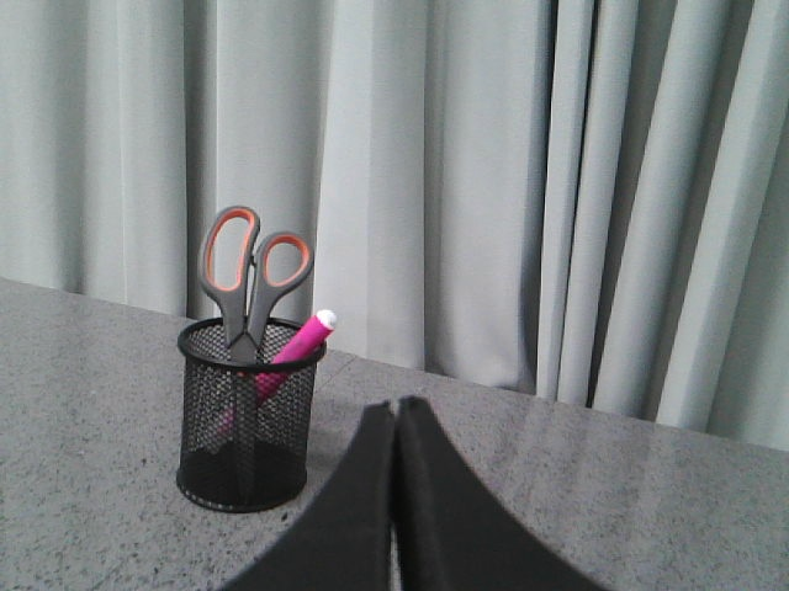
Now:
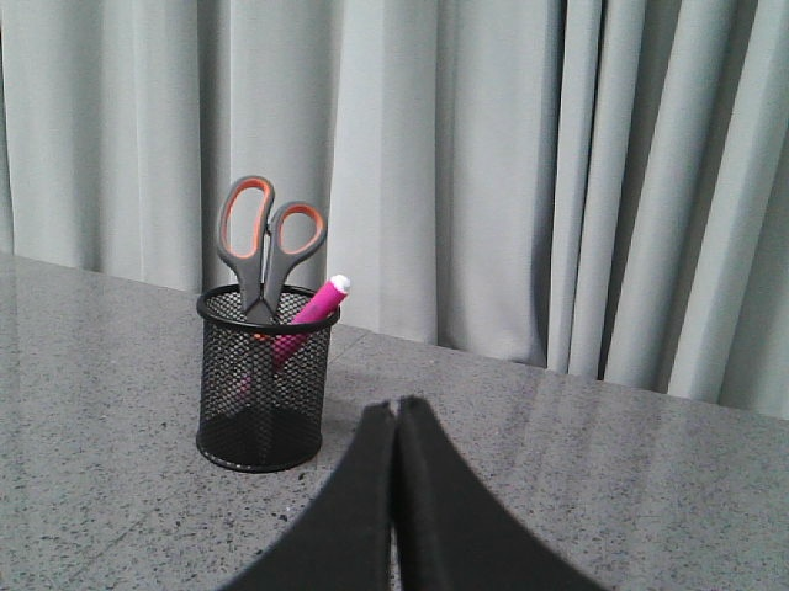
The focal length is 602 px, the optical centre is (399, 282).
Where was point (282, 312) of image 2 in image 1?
[267, 344]
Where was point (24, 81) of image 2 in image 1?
[6, 101]
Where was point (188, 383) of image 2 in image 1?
[169, 415]
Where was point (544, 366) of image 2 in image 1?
[533, 393]
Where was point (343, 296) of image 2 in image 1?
[329, 331]
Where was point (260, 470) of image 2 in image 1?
[242, 511]
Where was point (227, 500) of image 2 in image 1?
[208, 543]
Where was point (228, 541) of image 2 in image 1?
[208, 588]
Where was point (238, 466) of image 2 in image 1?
[220, 505]
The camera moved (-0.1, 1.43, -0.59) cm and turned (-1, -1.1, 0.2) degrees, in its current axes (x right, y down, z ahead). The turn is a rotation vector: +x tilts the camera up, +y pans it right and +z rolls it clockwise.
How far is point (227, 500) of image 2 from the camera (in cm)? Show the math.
In image 1: (208, 543)
Lens distortion: small
Corrected for the turn = (208, 543) rotated by (1, 1.1, -0.2) degrees = (223, 530)
Shift in y = 530 - 500 = 30 px
Pixels from centre = 530 - 282 = 248 px
Depth = (focal length * move down - pixels from centre * move ahead) / shift = (602 * 1.43 - 248 * (-0.59)) / 30 = (860.86 - (-146.32)) / 30 = 1007.18 / 30 = 33.6 cm
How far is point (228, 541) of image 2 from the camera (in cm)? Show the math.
In image 1: (208, 588)
Lens distortion: small
Corrected for the turn = (208, 588) rotated by (1, 1.1, -0.2) degrees = (223, 574)
Shift in y = 574 - 541 = 33 px
Pixels from centre = 574 - 282 = 292 px
Depth = (focal length * move down - pixels from centre * move ahead) / shift = (602 * 1.43 - 292 * (-0.59)) / 33 = (860.86 - (-172.28)) / 33 = 1033.14 / 33 = 31.3 cm
